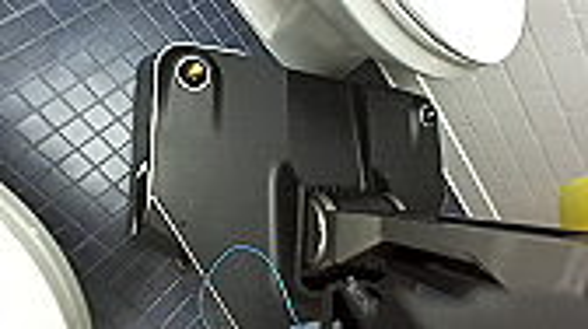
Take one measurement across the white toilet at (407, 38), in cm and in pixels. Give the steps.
Actual size ≈ 58.3 cm
Endpoints: (260, 38), (519, 38)
Apparent size = 519 - 260 = 259 px
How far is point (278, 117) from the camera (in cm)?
56.4
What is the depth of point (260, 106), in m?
0.551
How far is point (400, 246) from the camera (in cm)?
40.2
